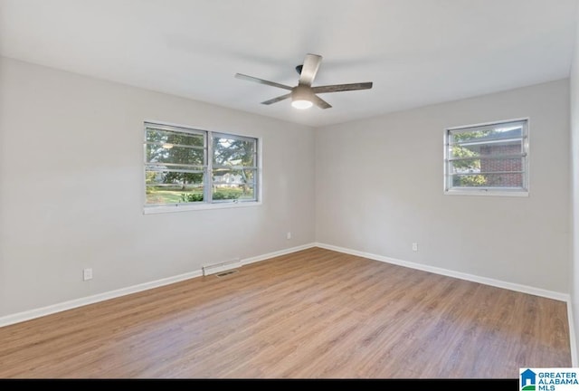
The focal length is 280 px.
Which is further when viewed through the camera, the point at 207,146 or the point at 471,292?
the point at 207,146

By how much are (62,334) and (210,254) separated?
1881 millimetres

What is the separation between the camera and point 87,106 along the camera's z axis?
302 centimetres

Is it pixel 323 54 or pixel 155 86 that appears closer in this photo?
pixel 323 54

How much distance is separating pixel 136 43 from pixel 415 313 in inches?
143

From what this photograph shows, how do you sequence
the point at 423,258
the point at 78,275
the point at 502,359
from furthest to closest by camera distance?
the point at 423,258
the point at 78,275
the point at 502,359

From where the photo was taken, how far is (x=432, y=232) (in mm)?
4133

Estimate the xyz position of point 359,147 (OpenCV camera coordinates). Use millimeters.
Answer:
(1262, -855, 5020)

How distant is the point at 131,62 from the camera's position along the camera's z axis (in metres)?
2.74

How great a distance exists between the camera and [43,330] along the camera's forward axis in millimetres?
2504

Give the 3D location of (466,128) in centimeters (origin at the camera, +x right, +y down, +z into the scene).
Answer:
(246, -92, 388)

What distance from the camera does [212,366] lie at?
6.64 ft

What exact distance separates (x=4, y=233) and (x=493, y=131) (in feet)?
18.3

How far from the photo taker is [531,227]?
332 cm

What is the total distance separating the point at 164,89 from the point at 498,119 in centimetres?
422

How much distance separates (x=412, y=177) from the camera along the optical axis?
434 cm

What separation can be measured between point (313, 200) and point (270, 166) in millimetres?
1325

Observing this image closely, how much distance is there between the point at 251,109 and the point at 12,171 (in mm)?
2919

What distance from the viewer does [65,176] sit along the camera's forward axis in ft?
9.51

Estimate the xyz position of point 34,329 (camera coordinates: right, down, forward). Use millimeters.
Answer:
(-2297, 1212, 2516)

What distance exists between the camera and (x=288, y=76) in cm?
303

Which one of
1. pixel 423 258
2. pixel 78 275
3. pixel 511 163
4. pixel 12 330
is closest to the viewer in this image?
pixel 12 330

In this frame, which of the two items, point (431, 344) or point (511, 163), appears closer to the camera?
point (431, 344)
